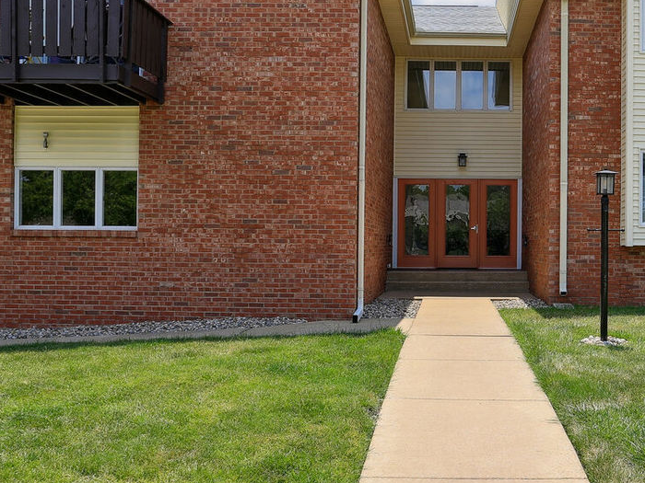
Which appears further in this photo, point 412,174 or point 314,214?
point 412,174

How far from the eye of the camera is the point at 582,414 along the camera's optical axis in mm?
5100

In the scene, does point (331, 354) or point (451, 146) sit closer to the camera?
point (331, 354)

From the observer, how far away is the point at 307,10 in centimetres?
1047

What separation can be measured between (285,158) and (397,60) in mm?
6801

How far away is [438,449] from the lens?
4705 mm

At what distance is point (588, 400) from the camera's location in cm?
544

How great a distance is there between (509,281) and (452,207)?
2.53 m

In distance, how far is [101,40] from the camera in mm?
9632

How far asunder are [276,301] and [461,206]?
652 cm

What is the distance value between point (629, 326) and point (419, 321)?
9.63 ft

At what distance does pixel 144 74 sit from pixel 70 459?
6504 mm

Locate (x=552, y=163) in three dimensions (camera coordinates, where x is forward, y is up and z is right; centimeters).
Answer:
(1144, 130, 380)

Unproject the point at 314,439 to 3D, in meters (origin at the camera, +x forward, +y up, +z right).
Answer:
(4.81, -1.29, -0.03)

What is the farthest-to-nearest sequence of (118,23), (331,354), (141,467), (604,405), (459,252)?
(459,252) → (118,23) → (331,354) → (604,405) → (141,467)

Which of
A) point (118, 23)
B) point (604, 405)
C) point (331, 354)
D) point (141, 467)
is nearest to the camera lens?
point (141, 467)

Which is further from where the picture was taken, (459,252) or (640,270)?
(459,252)

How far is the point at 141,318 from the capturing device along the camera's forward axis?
11093mm

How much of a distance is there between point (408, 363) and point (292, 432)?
262cm

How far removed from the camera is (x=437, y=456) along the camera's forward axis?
15.0 feet

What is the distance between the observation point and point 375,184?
43.8ft

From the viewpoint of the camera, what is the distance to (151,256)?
11.1 metres

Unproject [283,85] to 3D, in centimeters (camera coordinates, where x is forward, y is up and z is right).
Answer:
(1055, 222, -49)
